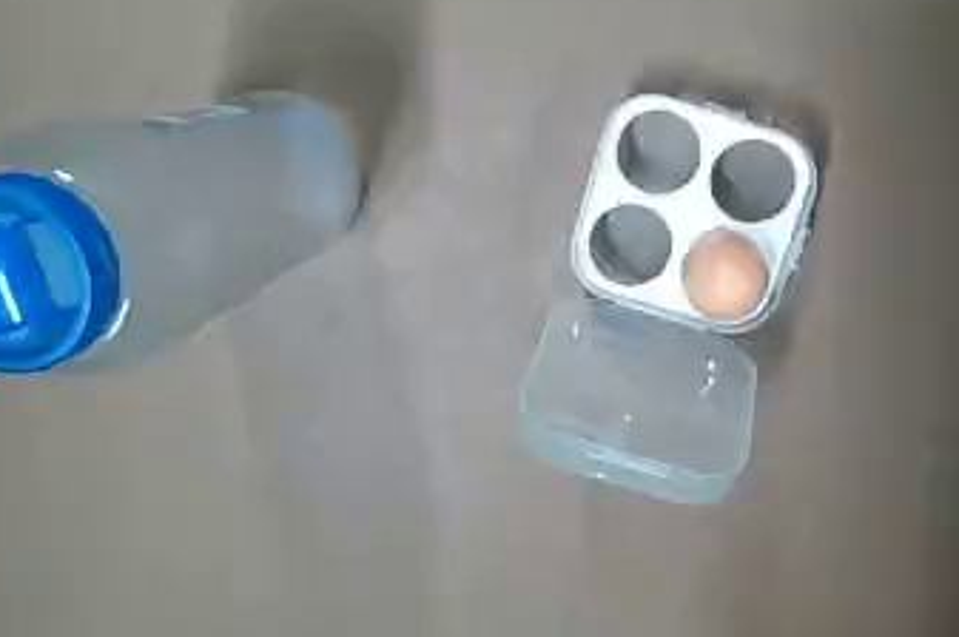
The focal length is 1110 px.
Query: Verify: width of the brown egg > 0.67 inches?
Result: yes
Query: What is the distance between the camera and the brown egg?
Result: Looks like 20.2 inches.
